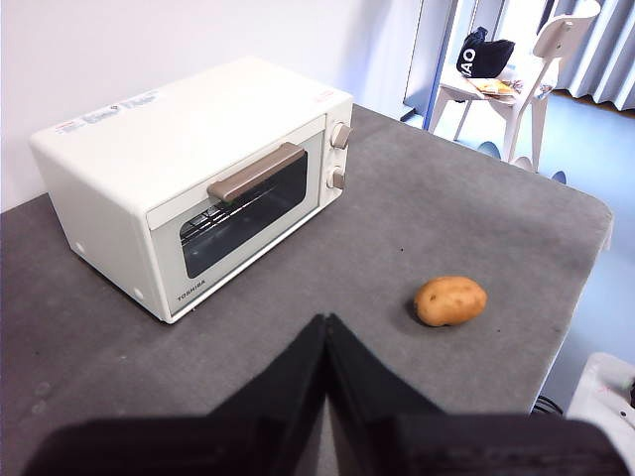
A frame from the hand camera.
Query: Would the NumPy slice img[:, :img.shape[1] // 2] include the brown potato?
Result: no
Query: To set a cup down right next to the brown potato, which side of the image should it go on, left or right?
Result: right
